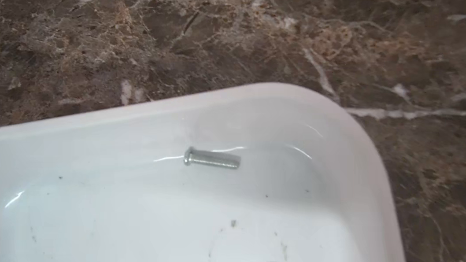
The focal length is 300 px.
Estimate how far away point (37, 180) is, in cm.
19.9
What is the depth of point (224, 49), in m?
0.20
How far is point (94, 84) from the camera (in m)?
0.21
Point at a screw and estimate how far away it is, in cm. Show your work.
Pixel: (194, 156)
Endpoints: (184, 155), (239, 160)
Size in pixels = sqrt((239 - 184)**2 + (160 - 155)**2) = 55 px
Real size ~ 3.5 cm
Depth = focal length * real size / size in pixels = 300 * 3.5 / 55 = 19.1 cm
